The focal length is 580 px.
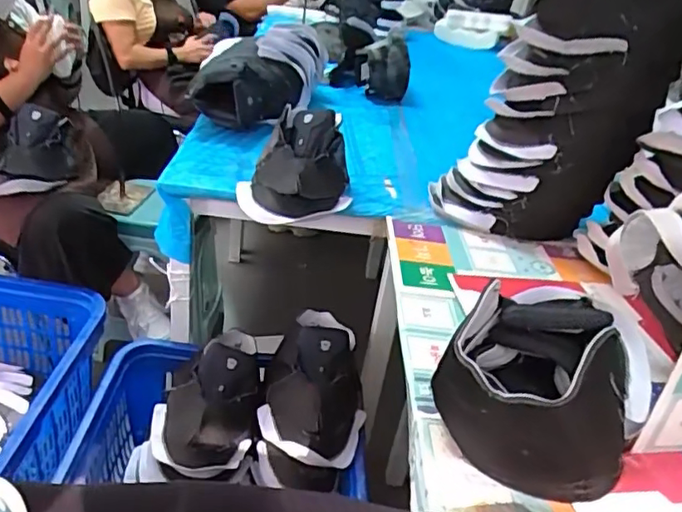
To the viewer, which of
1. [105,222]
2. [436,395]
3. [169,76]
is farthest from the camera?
[169,76]

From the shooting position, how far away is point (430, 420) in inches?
24.98

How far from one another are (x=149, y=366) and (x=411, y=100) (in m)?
1.115

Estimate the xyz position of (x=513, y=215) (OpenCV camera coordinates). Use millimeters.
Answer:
(299, -70, 1036)

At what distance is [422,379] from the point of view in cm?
68.3

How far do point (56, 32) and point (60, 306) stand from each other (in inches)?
24.24

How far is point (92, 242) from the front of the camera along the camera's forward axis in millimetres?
1193

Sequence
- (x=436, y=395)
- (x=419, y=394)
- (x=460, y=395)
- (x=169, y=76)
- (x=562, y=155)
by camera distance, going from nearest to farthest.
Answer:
(x=460, y=395), (x=436, y=395), (x=419, y=394), (x=562, y=155), (x=169, y=76)

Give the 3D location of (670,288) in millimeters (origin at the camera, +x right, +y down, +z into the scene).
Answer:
(424, 42, 782)

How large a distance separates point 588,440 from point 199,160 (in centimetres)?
84.3

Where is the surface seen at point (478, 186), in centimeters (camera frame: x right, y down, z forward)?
(23.7, -12.0, 103.2)

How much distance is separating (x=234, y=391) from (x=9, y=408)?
611 mm

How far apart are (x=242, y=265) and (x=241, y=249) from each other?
76 millimetres

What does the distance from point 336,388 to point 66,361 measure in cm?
56.4

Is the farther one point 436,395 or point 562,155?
point 562,155

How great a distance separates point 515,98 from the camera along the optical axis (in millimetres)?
1003

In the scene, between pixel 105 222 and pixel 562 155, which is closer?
pixel 562 155

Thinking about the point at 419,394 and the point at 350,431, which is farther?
the point at 350,431

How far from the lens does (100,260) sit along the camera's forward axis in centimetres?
121.7

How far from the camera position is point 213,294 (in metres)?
1.817

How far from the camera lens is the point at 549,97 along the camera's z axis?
0.960 meters

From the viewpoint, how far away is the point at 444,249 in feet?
3.235

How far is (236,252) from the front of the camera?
2157 millimetres
